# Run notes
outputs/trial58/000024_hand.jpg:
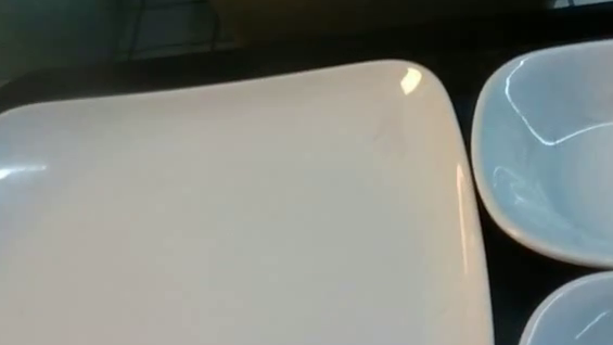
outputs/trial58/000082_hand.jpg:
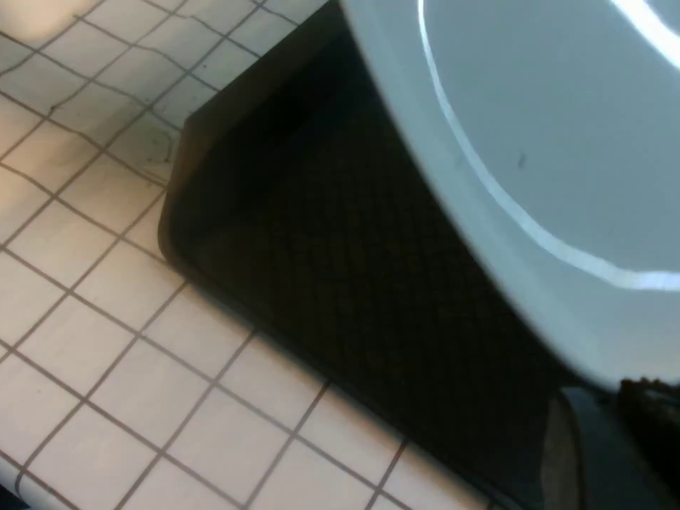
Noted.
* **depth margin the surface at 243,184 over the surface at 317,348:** 6 cm.
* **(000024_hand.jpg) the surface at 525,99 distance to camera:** 43 cm.
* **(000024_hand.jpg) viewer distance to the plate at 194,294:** 42 cm.
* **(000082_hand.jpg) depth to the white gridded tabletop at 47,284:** 36 cm.
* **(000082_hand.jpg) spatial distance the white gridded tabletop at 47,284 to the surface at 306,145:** 17 cm.
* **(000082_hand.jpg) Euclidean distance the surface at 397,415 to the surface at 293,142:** 19 cm.
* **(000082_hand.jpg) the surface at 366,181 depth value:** 40 cm.
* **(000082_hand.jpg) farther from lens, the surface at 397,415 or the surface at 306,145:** The surface at 306,145.
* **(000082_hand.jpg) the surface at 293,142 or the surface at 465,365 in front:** The surface at 465,365.
